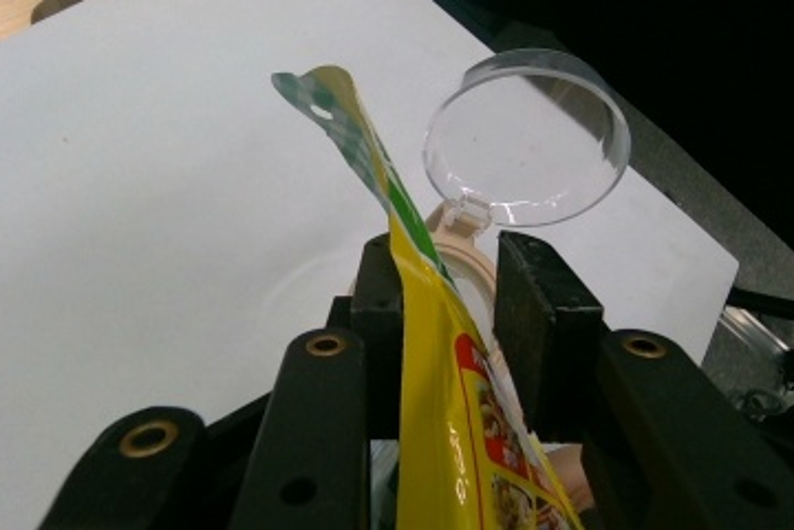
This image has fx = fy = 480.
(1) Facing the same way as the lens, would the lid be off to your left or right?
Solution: right
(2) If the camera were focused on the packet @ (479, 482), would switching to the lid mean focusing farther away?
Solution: yes
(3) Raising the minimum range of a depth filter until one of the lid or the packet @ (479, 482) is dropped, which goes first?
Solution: the packet
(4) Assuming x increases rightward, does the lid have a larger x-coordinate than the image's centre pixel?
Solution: yes
